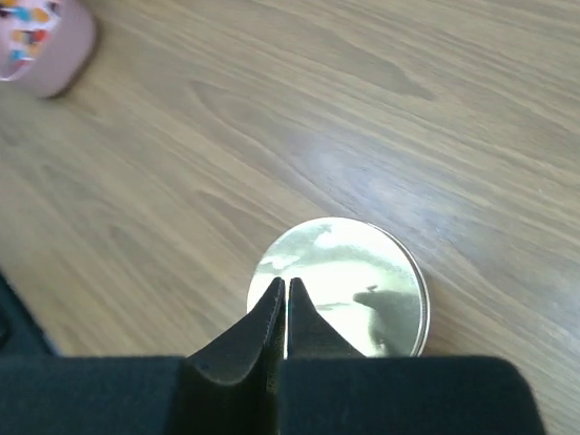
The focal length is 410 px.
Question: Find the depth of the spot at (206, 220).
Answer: 31 centimetres

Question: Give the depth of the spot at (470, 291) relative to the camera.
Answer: 22 centimetres

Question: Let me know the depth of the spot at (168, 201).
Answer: 33 centimetres

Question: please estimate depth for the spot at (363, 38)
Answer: 28 centimetres

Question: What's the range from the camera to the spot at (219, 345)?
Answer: 9 centimetres

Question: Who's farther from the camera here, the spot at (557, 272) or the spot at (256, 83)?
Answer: the spot at (256, 83)

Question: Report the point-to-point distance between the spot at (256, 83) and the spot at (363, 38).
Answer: 8 centimetres

